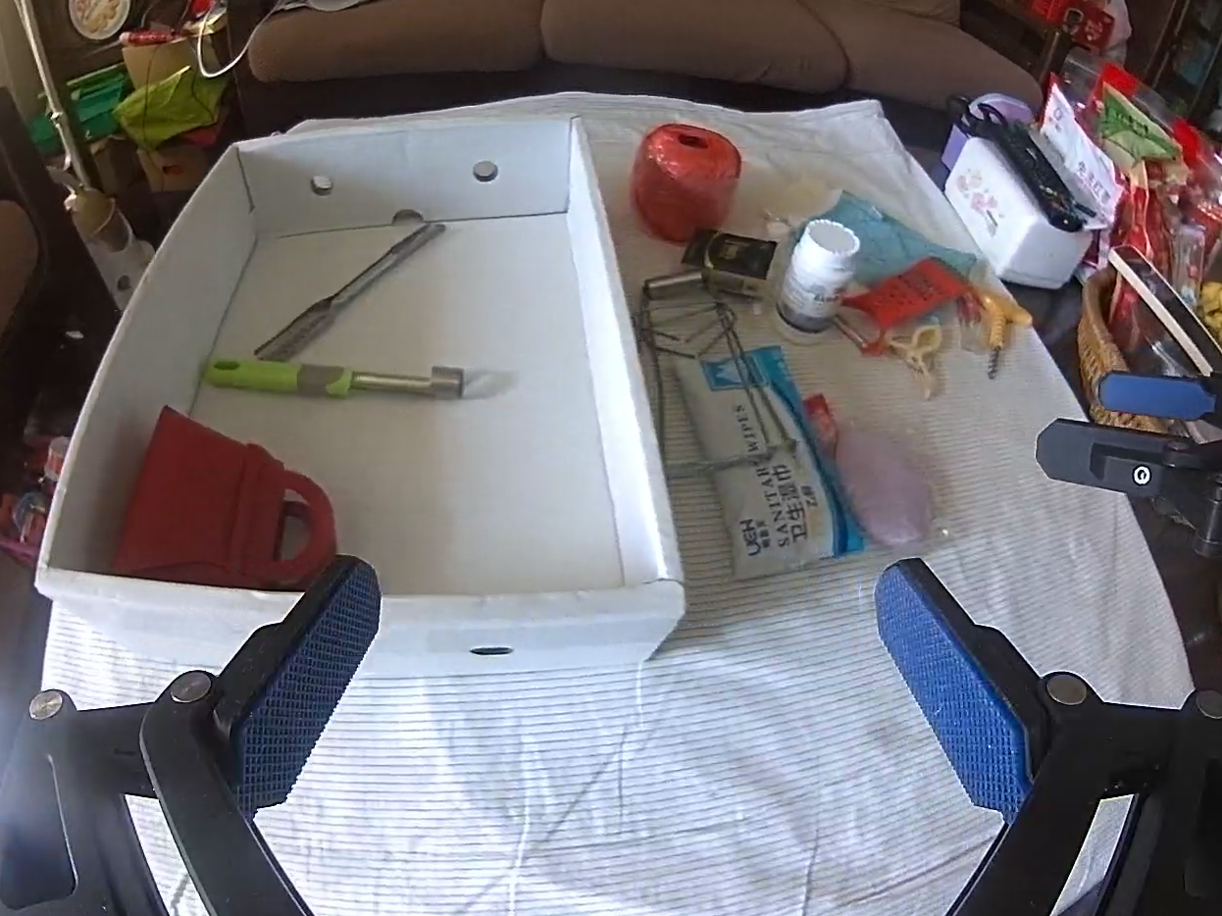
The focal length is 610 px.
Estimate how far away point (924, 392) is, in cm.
45.2
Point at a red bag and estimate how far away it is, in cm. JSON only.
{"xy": [221, 505], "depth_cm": 26.9}
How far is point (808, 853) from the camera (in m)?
0.237
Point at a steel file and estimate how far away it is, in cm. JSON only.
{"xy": [305, 327], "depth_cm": 42.2}
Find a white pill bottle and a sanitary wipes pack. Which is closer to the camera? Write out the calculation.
White pill bottle: pixel (814, 275), depth ≈ 42.3 cm
Sanitary wipes pack: pixel (765, 466), depth ≈ 36.8 cm
Compare the depths: 36.8 < 42.3
Closer to the camera: sanitary wipes pack
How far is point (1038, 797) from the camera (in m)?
0.045
